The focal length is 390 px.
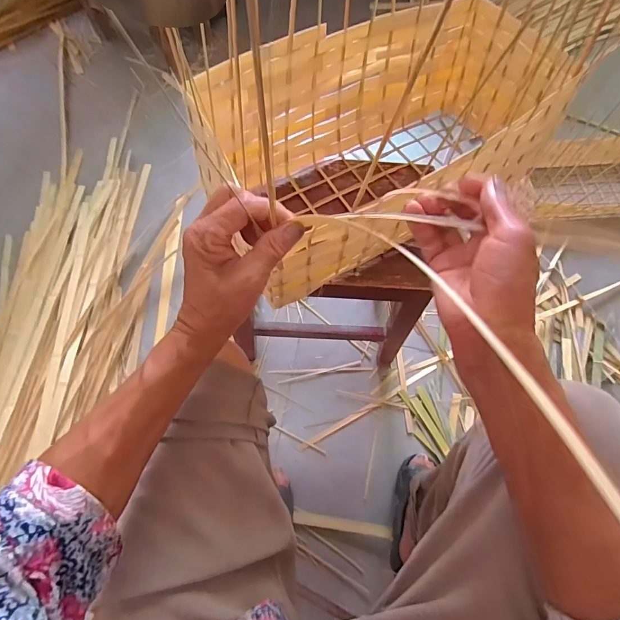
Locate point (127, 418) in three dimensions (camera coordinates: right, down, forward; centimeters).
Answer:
(-13.2, 7.9, 29.0)

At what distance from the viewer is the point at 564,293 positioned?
91.5 cm

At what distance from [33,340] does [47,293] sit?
108 millimetres

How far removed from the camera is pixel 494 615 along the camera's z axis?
0.285 metres

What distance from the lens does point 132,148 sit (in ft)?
3.468

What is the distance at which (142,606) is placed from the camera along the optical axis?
311 mm

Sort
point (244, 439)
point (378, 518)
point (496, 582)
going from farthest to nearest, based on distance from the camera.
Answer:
point (378, 518), point (244, 439), point (496, 582)

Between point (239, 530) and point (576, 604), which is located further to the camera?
point (239, 530)

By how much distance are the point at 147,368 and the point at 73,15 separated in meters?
1.489

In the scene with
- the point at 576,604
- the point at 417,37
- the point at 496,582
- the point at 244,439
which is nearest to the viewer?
the point at 576,604

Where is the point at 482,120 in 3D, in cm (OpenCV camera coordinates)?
(26.8, -29.4, 59.2)

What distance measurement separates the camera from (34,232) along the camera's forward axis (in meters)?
0.938

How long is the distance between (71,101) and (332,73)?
1018 mm

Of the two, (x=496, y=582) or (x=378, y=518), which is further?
(x=378, y=518)

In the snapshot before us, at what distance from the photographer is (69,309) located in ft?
2.785

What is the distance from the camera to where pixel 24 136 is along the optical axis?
1.082 m

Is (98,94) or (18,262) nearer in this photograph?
(18,262)

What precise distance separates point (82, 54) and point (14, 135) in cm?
35.0

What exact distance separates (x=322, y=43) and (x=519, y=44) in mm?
262

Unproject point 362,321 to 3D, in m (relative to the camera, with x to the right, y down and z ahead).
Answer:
(0.122, 0.026, 0.899)

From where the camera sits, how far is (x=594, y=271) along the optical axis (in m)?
1.001

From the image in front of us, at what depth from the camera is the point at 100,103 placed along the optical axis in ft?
3.775

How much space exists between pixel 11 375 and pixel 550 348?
1146 mm
